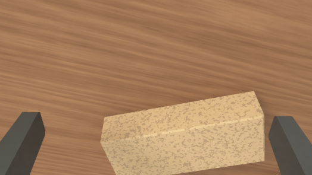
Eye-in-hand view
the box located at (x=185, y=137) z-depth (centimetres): 15.6
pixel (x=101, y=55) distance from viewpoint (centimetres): 14.9
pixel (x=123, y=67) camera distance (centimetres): 15.4
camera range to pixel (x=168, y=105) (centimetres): 17.0
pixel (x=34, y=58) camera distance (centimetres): 15.0
